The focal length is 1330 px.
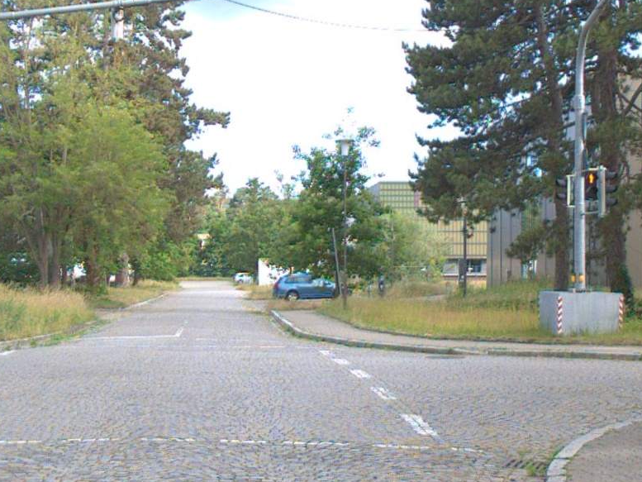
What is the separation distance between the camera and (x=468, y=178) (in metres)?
46.4

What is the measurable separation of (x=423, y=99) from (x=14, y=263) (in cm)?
2406

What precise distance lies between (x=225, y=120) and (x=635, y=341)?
1811 inches

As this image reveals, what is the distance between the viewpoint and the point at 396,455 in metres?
11.5

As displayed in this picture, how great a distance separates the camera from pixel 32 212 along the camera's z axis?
221 ft

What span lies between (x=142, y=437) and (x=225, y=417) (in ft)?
6.06

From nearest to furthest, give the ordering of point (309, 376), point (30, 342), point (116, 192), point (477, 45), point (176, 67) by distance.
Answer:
point (309, 376) < point (30, 342) < point (477, 45) < point (116, 192) < point (176, 67)

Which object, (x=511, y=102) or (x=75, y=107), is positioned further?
(x=75, y=107)

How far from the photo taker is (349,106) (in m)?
55.8

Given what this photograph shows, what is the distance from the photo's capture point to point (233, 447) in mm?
11630

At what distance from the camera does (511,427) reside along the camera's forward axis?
13.8 m

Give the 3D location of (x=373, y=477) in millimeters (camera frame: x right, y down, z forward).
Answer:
(408, 1741, 10312)

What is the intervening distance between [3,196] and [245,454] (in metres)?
53.3

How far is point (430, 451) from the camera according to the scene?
12.0m

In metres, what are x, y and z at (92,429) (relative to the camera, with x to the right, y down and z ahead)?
(-2.19, 1.72, 12.68)

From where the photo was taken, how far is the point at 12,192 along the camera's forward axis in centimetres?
5845

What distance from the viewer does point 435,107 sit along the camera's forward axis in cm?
4411

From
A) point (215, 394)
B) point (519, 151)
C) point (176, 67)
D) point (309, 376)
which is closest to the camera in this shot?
point (215, 394)

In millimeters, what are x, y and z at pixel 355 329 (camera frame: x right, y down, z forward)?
(893, 2198, 34673)

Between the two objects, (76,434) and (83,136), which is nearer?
(76,434)

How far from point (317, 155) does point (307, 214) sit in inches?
143

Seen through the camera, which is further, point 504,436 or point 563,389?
point 563,389

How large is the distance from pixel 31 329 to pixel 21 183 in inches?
1392
